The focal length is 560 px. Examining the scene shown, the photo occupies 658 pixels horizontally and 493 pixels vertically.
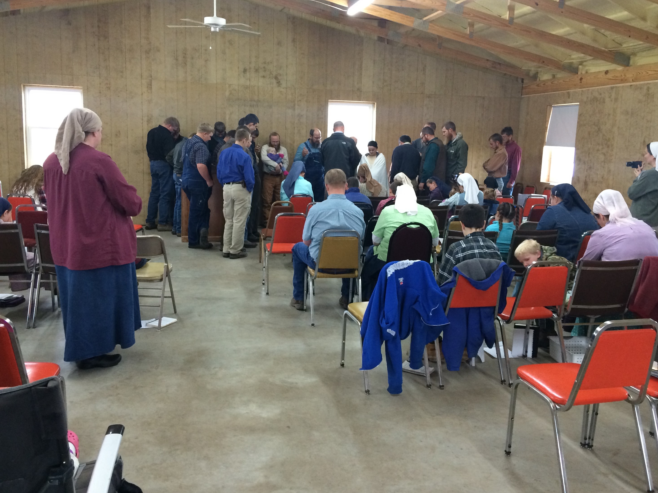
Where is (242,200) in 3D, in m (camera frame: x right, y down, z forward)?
(-1.03, -0.55, 6.69)

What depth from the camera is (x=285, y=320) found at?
4.67 m

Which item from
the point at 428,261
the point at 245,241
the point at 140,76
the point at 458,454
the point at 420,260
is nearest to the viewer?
the point at 458,454

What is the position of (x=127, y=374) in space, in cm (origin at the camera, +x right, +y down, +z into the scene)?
(-125, 80, 352)

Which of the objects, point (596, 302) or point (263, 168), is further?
point (263, 168)

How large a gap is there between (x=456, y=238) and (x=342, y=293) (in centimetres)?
114

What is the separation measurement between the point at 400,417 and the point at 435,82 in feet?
29.5

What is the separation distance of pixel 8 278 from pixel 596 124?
8437 millimetres

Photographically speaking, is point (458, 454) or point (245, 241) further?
point (245, 241)

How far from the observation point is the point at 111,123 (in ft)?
31.3

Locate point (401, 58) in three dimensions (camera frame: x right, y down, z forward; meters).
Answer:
(1.39, -3.58, 10.66)

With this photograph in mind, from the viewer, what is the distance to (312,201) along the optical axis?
6.76m

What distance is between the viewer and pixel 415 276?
10.00 feet

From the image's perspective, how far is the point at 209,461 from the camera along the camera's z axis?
2.57m

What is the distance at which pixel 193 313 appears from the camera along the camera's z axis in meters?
4.78

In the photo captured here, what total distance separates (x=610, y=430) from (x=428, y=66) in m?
9.02

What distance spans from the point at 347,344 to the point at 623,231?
202 cm

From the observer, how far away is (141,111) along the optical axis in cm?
961

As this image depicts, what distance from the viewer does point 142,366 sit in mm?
3645

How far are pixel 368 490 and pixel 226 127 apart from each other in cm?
869

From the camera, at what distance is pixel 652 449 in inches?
110

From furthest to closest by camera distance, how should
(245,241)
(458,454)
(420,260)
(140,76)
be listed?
(140,76) > (245,241) > (420,260) > (458,454)
